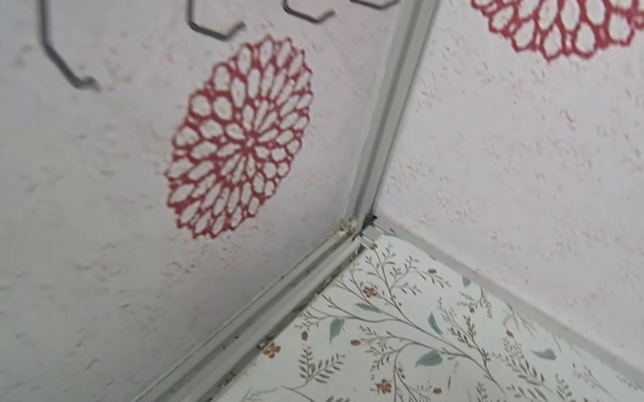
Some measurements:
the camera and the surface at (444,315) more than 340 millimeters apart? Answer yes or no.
yes

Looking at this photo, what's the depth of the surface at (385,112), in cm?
about 55.3 centimeters

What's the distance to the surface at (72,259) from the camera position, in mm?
about 285 millimeters

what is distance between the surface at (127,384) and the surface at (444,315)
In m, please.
about 0.315 meters

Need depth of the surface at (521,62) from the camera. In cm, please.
about 47.3 centimeters

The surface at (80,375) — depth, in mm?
about 342 millimeters

